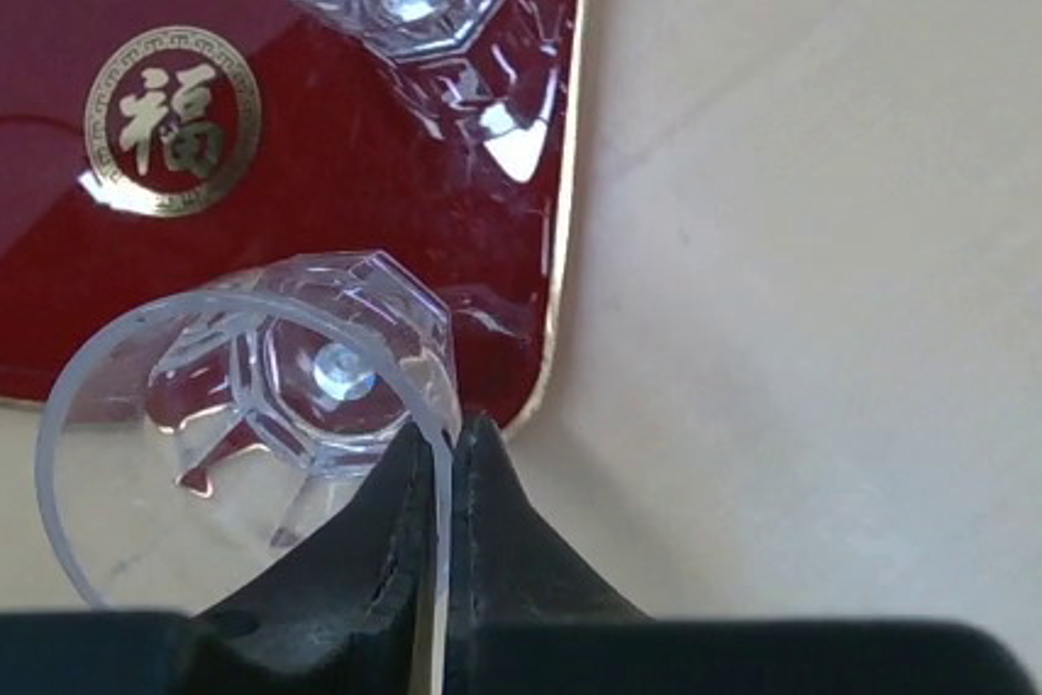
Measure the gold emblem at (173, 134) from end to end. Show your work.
Physical span ≈ 5.4 cm
Edge pixels: (173, 28), (173, 215)
Span in the image = 215 - 28 = 187 px
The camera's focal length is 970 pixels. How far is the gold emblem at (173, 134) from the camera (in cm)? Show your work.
Depth = focal length × physical span / span in the image = 970 × 5.4 / 187 = 28.0 cm
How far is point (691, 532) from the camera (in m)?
0.247
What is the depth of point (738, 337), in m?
0.246
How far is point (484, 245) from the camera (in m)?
0.255
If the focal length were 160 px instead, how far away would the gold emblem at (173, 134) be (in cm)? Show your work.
Depth = focal length × physical span / span in the image = 160 × 5.4 / 187 = 4.6 cm
